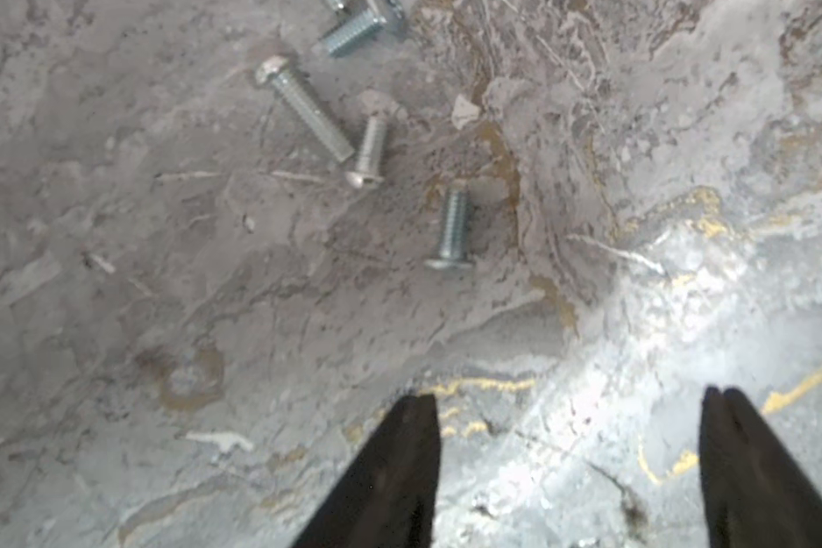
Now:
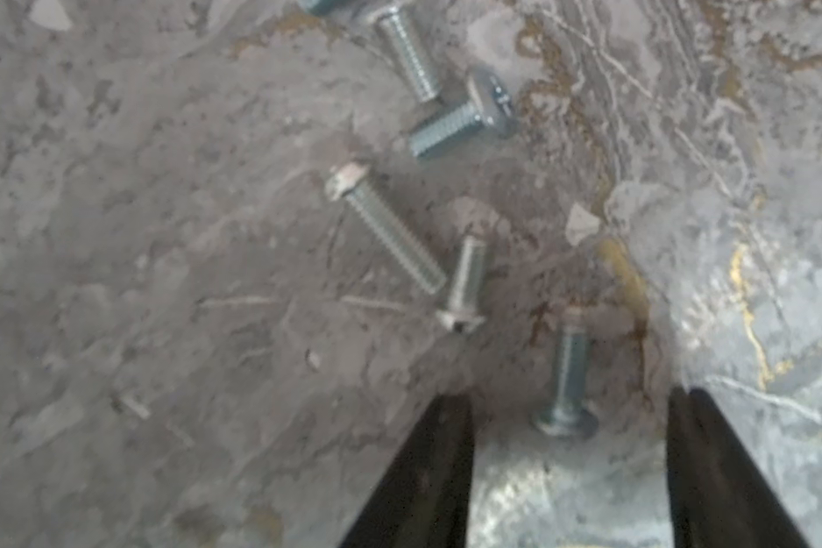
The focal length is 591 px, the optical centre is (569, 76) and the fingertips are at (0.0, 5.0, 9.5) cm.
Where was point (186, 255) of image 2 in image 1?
[145, 138]
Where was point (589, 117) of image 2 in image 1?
[468, 26]
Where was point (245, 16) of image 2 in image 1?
out of view
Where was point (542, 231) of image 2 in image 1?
[433, 118]
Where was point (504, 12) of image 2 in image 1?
out of view
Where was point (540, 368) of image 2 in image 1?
[434, 228]
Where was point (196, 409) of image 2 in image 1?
[153, 265]
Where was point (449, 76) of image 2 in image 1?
out of view
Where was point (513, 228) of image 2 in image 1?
[409, 115]
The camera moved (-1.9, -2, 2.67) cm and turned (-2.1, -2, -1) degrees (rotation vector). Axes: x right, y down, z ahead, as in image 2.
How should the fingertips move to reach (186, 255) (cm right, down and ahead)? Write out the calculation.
Same point in image 1: (145, 138)
Lens distortion: small
Without the rotation = (145, 138) rotated by (2.1, 2, 1) degrees = (176, 108)
Disparity in y = 108 - 255 = -147 px
Pixels from centre = 108 - 76 = 32 px
Depth = (focal length * move down - pixels from centre * move ahead) / disparity = (591 * (-2) - 32 * 2.67) / (-147) = (-1182 - 85.44) / (-147) = -1267.44 / (-147) = 8.6 cm
Right of the camera ≈ -5.6 cm
Down from the camera ≈ 2.4 cm
Offset = (right, down, depth) - fingertips = (-5.6, 2.4, 8.6) - (0.0, 5.0, 9.5) = (-5.6, -2.6, -0.9) cm
If I closed now, would that point be between the fingertips? no
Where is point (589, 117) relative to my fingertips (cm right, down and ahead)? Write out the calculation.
Same point in image 1: (468, 26)
Lens distortion: small
Without the rotation = (468, 26) rotated by (2.1, 2, 1) degrees = (490, 3)
Disparity in y = 3 - 117 = -114 px
Pixels from centre = 3 - 76 = -73 px
Depth = (focal length * move down - pixels from centre * move ahead) / disparity = (591 * (-2) - (-73) * 2.67) / (-114) = (-1182 - (-194.91)) / (-114) = -987.09 / (-114) = 8.7 cm
Right of the camera = (x - centre x) * depth / focal length = (589 - 569) * 8.7 / 591 = 0.3 cm
Down from the camera = (y - centre y) * depth / focal length = (117 - 76) * 8.7 / 591 = 0.6 cm
Offset = (right, down, depth) - fingertips = (0.3, 0.6, 8.7) - (0.0, 5.0, 9.5) = (0.3, -4.4, -0.8) cm
If I closed now, would that point be between the fingertips? no
